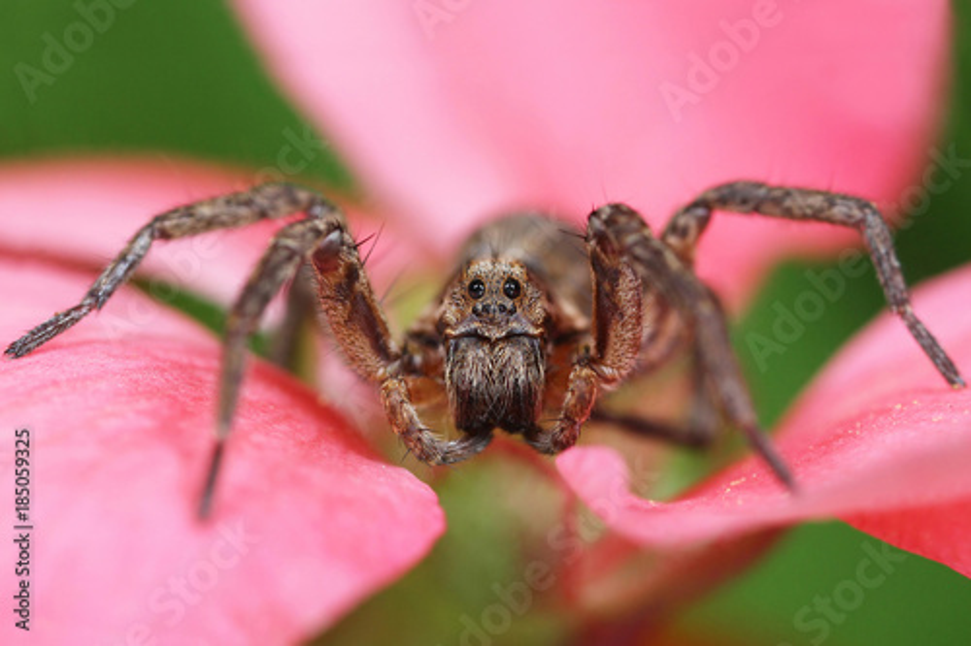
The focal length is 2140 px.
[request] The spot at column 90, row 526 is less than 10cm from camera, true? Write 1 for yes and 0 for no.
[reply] 1
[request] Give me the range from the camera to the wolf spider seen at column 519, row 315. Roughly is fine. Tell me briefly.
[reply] The wolf spider seen at column 519, row 315 sits about 6cm away.
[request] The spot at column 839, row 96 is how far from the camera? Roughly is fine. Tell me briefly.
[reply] 8cm, roughly.
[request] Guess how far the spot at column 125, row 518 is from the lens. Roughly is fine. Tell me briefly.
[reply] 5cm, roughly.
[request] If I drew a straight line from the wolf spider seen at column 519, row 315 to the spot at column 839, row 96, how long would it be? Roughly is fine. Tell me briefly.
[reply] About 2cm apart.
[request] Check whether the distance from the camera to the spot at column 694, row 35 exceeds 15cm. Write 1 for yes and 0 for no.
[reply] 0
